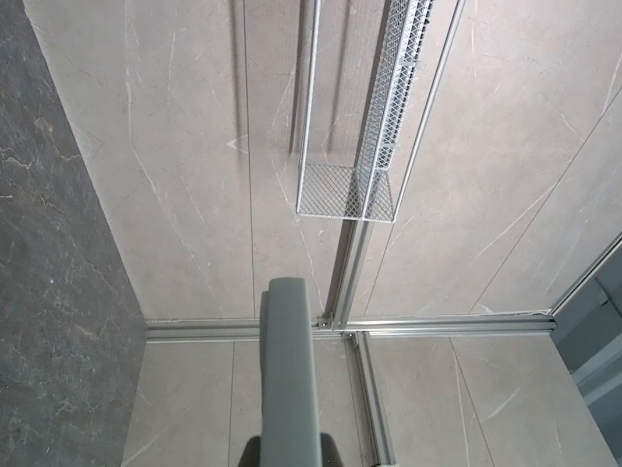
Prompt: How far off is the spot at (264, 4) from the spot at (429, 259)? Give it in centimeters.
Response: 52.9 cm

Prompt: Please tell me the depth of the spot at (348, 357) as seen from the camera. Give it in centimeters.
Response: 87.7 cm

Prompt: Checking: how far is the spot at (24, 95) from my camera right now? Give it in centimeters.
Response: 38.7 cm

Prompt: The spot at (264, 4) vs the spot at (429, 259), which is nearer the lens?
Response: The spot at (264, 4)

